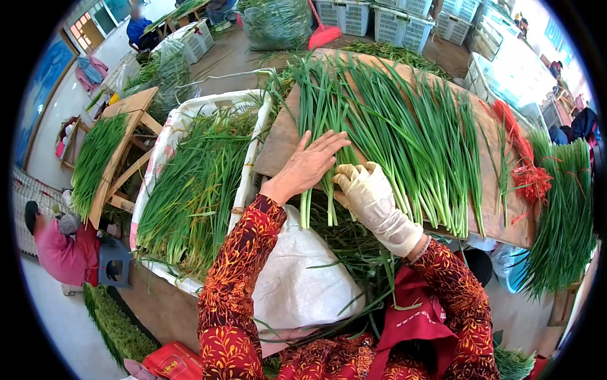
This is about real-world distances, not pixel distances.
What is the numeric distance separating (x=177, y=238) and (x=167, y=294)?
615 millimetres

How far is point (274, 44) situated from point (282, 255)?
1.488 metres

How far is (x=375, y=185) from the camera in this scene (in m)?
0.286

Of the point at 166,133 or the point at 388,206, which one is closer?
the point at 388,206

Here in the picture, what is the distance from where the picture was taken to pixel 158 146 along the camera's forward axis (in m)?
0.571

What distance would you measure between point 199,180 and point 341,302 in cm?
58.7

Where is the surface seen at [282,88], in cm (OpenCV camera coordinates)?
(-8.9, -32.5, 56.3)

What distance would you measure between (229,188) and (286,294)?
0.353 metres

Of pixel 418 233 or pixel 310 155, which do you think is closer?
pixel 418 233

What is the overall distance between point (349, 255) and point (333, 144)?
12.58 inches

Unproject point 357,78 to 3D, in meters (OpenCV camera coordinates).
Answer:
(0.123, -0.288, 0.437)

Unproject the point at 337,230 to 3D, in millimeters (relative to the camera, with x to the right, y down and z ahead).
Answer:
(81, 121, 555)

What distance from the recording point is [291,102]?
437 millimetres

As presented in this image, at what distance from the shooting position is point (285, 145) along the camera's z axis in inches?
15.57

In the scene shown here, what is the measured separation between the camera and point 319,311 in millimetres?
299

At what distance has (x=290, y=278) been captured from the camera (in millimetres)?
335

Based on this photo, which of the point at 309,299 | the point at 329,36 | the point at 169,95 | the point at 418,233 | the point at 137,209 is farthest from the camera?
the point at 329,36

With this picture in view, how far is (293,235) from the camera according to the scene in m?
0.366

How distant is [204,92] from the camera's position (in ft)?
3.963

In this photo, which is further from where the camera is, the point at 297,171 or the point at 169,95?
the point at 169,95

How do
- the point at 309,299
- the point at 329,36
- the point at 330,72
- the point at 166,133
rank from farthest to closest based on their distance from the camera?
1. the point at 329,36
2. the point at 166,133
3. the point at 330,72
4. the point at 309,299

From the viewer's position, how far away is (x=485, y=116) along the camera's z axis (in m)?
0.373

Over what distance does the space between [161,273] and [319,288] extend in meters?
0.492
